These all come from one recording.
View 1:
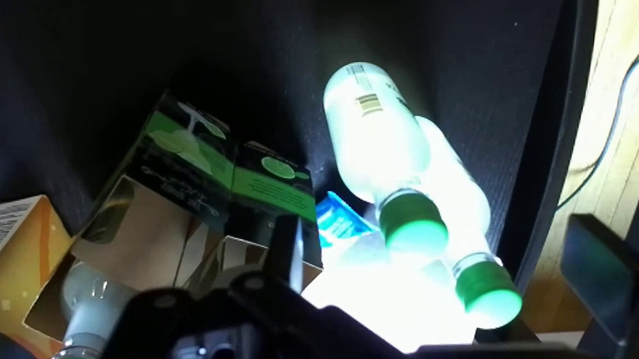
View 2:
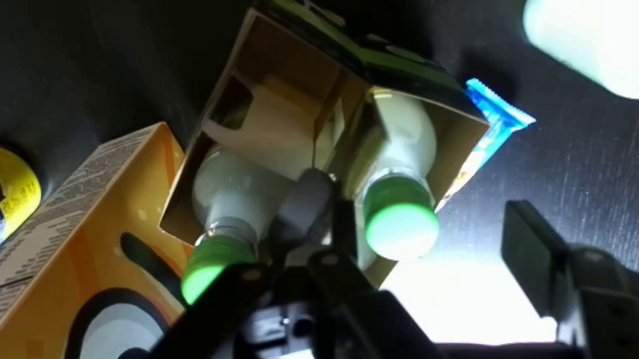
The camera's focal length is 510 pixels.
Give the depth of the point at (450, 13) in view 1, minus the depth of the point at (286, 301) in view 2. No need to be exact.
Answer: 20 cm.
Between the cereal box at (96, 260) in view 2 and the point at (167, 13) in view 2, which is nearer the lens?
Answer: The cereal box at (96, 260) in view 2.
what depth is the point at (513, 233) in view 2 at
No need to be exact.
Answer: 16 cm.
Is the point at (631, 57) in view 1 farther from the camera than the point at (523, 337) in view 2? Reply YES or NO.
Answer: YES.
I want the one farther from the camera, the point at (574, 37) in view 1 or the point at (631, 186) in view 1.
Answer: The point at (631, 186) in view 1.
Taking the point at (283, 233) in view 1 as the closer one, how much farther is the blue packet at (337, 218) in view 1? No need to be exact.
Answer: 23 cm.
